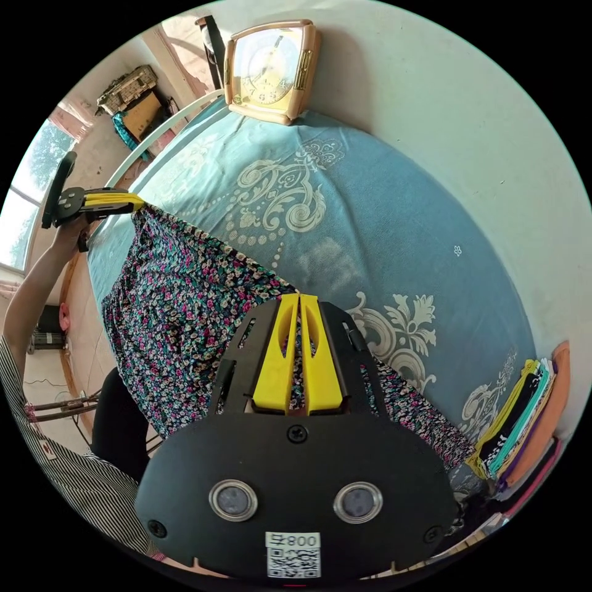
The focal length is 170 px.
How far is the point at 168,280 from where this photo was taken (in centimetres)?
30.3

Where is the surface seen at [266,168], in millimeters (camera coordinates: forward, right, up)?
(310, -67, 286)

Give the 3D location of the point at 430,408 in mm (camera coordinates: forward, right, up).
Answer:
(226, 246, -199)

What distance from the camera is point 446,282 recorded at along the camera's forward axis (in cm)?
25.8

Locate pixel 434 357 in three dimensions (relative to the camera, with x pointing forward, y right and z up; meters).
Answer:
(0.245, 0.247, -0.103)

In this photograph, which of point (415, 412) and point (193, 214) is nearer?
point (415, 412)

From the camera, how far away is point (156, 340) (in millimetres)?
291

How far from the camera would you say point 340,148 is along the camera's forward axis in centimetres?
29.7

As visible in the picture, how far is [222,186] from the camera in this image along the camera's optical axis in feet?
1.05

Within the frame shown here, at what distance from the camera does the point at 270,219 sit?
0.978 feet

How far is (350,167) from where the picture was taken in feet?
0.94

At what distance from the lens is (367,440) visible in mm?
41

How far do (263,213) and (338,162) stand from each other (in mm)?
198

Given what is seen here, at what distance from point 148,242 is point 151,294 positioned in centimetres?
13.8

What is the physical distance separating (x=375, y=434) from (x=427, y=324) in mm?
292

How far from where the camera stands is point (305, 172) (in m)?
0.30

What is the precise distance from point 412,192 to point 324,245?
0.23 m

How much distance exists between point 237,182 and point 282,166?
0.341 ft

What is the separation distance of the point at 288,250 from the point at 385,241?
0.17m
